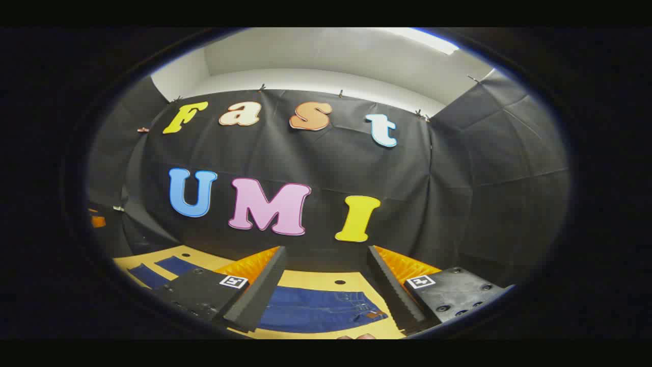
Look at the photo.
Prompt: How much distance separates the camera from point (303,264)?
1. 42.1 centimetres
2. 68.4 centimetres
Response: 2

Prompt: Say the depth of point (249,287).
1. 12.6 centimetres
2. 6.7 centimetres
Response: 2

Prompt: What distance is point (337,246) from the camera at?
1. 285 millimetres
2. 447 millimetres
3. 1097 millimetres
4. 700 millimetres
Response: 4

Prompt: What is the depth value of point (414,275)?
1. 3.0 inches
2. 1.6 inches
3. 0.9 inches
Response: 1

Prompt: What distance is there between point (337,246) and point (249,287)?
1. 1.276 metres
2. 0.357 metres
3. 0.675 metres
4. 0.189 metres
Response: 3

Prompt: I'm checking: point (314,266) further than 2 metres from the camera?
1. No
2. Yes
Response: 1

